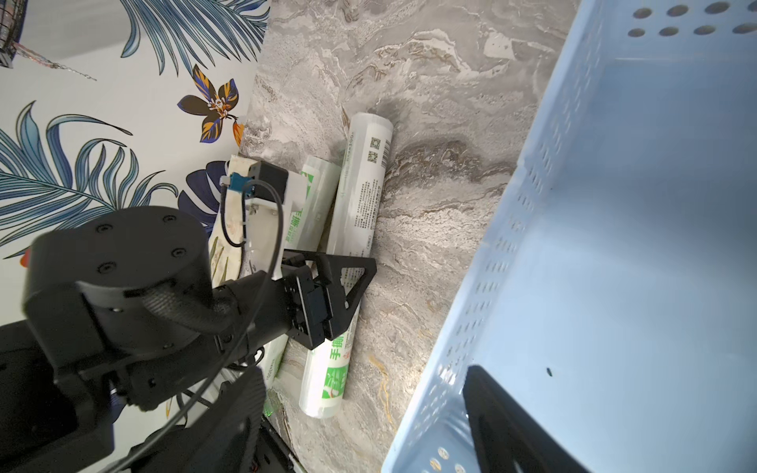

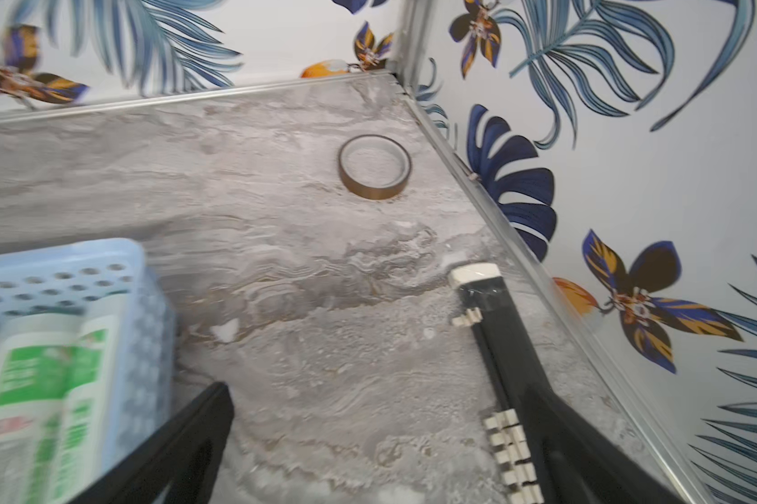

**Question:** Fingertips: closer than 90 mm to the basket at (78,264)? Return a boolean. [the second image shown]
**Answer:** False

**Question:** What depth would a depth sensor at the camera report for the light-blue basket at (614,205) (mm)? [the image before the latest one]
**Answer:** 186 mm.

